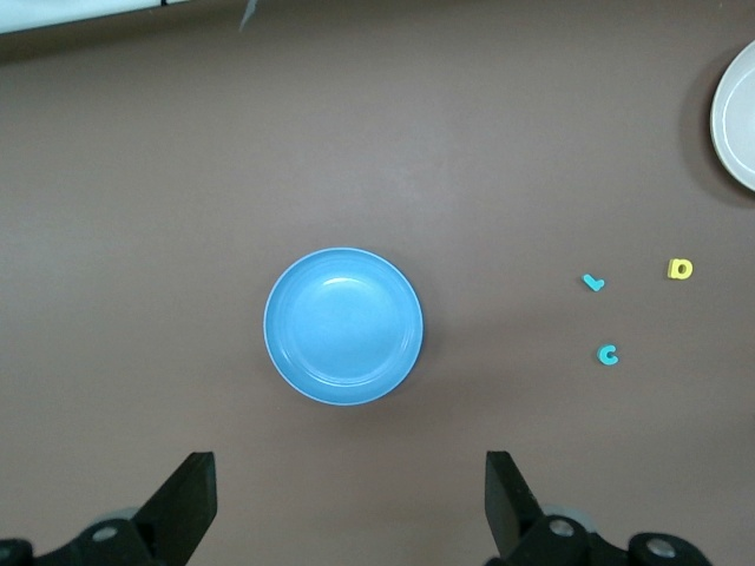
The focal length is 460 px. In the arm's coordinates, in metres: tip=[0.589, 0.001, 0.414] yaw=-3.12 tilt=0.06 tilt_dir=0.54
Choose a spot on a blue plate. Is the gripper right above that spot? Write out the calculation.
Blue plate: at (343, 327)
Where the gripper would land: (391, 298)
Error right in the image ≈ -0.061 m
Error up in the image ≈ -0.036 m
Image right, in the arm's axes = (cos(yaw), sin(yaw)) = (cos(-3.12), sin(-3.12)) = (-1.000, -0.022)
Image up, in the arm's axes = (-sin(yaw), cos(yaw)) = (0.022, -1.000)
Move = error right × image right + error up × image up = -0.061 × (-1.000, -0.022) + (-0.036) × (0.022, -1.000) = (0.060, 0.037) m
Goal = tip + move = (0.589, 0.001) + (0.060, 0.037) = (0.649, 0.038) m
Length of the move = √(0.060² + 0.037²) = 0.070 m
Lined up (within 0.02 m)? 0.070 ≥ 0.02, so no
